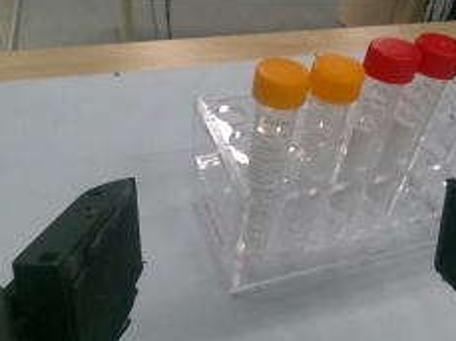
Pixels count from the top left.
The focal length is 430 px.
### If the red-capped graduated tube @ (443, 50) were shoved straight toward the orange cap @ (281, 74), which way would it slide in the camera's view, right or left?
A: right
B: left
B: left

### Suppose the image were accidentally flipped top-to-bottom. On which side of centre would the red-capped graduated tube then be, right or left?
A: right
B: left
A: right

